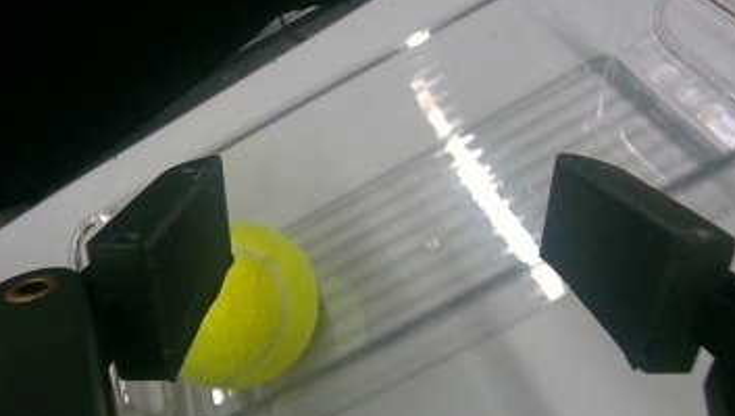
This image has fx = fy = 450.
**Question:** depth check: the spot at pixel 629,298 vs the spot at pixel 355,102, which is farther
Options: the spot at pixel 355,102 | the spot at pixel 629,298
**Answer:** the spot at pixel 355,102

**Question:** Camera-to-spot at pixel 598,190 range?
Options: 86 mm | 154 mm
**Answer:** 86 mm

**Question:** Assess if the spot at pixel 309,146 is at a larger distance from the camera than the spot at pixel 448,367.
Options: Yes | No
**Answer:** Yes

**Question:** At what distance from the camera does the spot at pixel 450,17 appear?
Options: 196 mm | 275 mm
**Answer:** 275 mm

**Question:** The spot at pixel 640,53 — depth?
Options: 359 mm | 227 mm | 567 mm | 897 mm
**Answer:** 227 mm

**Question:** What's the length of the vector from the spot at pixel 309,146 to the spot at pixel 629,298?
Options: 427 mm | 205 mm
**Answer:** 205 mm

